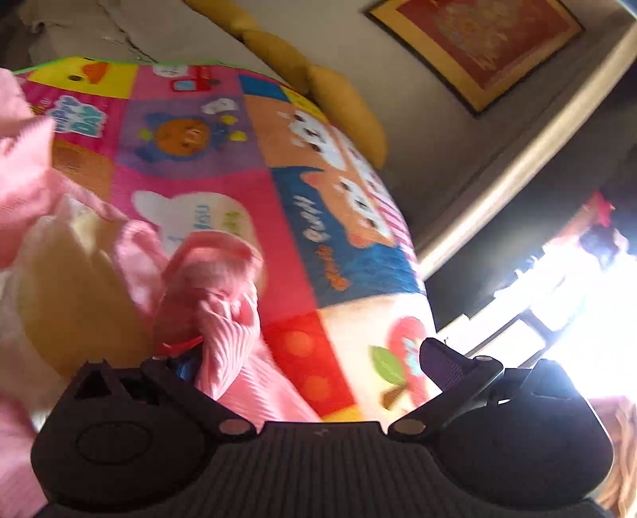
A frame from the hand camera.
[request] Compute the depth of pixel x=512, y=321 in camera coordinates.
A: 265 cm
B: 577 cm
[reply] A
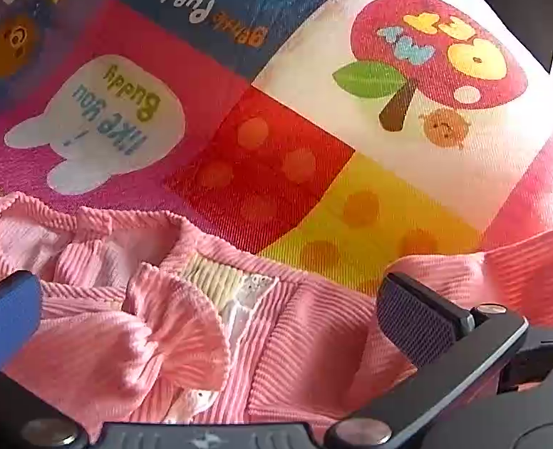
[request] Compute the depth of pixel x=135, y=236 in camera coordinates.
A: 32 cm
B: 57 cm
C: 102 cm
D: 182 cm
[reply] A
